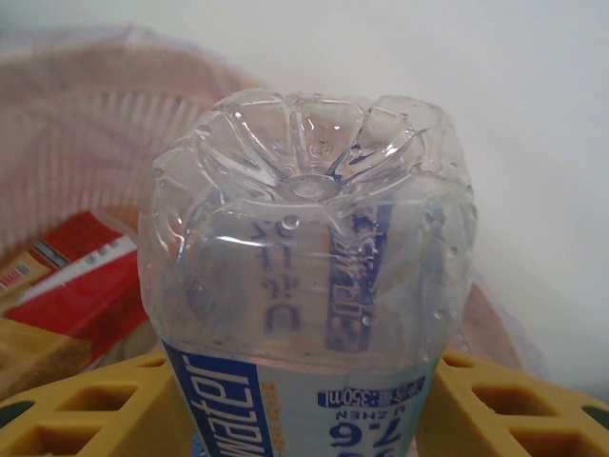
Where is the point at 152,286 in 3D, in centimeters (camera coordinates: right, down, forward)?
(-2.6, 1.1, 6.6)

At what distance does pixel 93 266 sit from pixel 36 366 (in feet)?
0.152

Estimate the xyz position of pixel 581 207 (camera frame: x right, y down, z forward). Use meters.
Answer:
(0.233, -0.016, 0.309)

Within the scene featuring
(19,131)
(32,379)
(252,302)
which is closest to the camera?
(252,302)

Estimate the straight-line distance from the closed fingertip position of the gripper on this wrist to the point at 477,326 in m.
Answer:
0.132

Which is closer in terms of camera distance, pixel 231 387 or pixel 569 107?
pixel 231 387

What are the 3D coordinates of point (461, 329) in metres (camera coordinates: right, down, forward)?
(0.083, 0.054, 0.195)

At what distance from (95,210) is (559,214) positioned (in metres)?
0.354

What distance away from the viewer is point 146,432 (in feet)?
0.209

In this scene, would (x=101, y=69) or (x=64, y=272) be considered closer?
(x=101, y=69)

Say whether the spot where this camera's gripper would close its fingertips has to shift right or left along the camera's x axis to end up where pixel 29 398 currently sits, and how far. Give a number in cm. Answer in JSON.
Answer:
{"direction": "left", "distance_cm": 4.9}

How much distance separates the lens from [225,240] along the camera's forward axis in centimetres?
6.3

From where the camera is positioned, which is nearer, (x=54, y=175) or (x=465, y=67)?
(x=54, y=175)

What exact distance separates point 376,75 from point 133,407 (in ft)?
1.065

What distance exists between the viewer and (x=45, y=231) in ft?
0.600

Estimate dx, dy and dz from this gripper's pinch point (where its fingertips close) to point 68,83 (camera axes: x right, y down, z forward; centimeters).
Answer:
(-8.5, -8.5, 4.0)

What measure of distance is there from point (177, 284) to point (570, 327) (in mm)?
435

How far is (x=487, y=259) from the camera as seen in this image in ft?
1.231

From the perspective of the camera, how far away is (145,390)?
0.068m

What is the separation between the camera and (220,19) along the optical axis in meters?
0.365

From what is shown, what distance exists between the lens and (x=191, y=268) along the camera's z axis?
6.4 centimetres

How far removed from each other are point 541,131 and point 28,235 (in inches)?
13.74

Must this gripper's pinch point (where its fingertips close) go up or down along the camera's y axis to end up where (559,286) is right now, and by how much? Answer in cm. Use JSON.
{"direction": "down", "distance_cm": 2.3}

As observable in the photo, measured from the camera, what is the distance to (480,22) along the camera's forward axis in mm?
273

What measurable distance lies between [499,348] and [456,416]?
139 millimetres

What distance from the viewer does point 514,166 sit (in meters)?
0.316

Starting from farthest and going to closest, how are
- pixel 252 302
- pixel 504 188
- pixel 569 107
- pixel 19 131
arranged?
pixel 504 188
pixel 569 107
pixel 19 131
pixel 252 302
